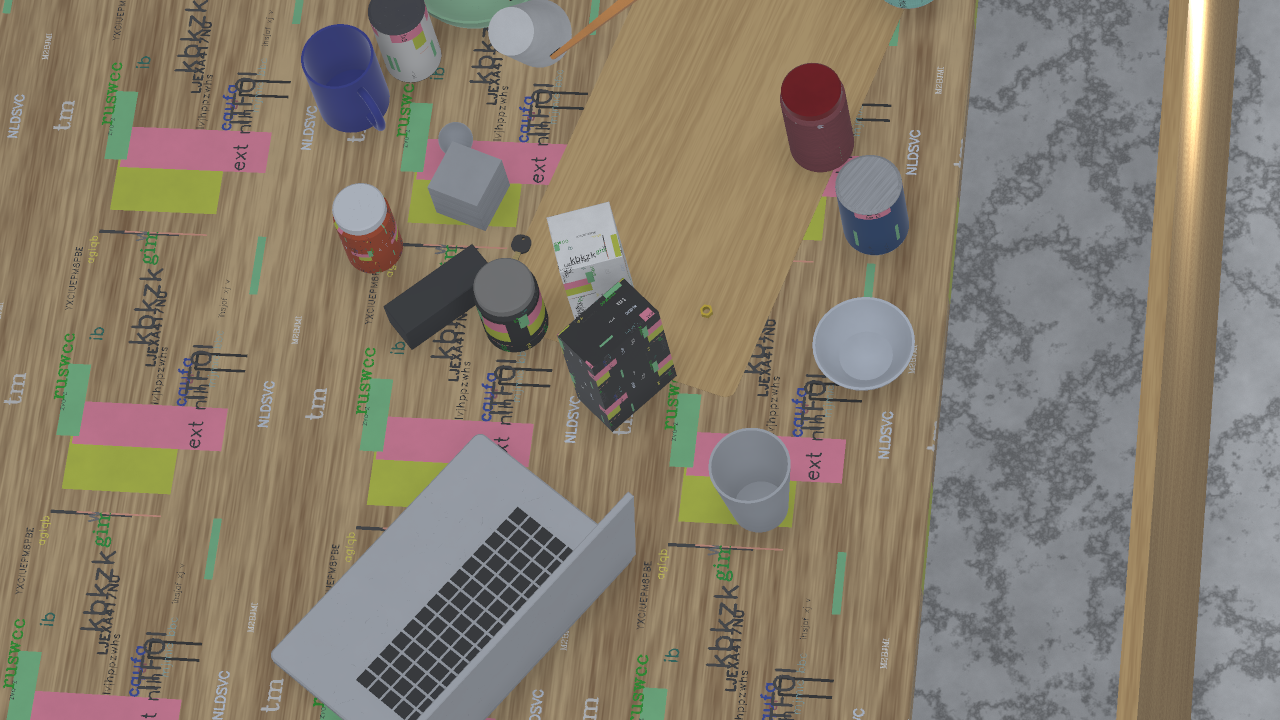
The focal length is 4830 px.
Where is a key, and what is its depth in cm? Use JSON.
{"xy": [520, 245], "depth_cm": 546.4}
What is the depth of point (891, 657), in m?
5.20
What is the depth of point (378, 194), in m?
5.39
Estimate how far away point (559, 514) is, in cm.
530.9
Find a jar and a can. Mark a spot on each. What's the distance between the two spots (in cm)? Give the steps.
Jar: pixel (510, 305), depth: about 531.8 cm
Can: pixel (872, 204), depth: about 531.1 cm
Difference in the image plane: about 41.4 cm
Depth difference = 531.8 - 531.1 = 0.7 cm
Straight-line distance = sqrt(difference in the image plane^2 + depth difference^2) = sqrt(41.4^2 + 0.7^2) = 41.4 cm
